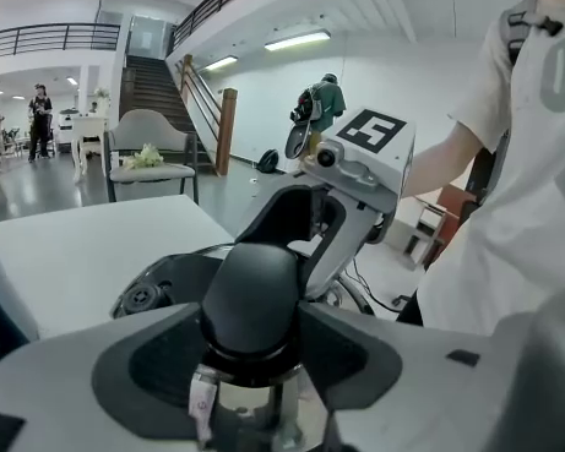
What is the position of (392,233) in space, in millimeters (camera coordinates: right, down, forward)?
(1450, 106, 2340)

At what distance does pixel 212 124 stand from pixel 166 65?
3.186 metres

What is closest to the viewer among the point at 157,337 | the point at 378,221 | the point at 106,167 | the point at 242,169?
the point at 157,337

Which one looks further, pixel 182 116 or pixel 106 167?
pixel 182 116

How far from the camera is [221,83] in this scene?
394.7 cm

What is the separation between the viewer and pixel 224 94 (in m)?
2.140

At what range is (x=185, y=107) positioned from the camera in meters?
3.029

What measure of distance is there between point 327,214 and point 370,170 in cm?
5.7

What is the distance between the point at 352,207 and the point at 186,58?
4.869 m

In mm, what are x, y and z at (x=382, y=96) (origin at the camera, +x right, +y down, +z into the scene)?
(1451, -1731, 2127)

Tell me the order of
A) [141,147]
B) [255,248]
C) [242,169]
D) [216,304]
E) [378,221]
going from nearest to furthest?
[216,304] → [255,248] → [378,221] → [141,147] → [242,169]

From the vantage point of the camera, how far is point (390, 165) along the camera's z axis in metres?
0.139

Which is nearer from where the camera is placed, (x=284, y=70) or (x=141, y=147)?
(x=141, y=147)

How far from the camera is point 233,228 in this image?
1570mm

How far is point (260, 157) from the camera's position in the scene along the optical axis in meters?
3.763

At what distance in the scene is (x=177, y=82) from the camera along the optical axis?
10.519ft

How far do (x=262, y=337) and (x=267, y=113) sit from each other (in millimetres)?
4008

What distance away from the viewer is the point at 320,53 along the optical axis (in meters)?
2.366

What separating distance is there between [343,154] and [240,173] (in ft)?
10.433

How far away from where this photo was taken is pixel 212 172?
269.3 cm

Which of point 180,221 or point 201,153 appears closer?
point 180,221

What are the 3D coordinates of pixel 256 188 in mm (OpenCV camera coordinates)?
(-368, -559, 2652)

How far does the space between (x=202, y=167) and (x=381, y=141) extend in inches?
114.04
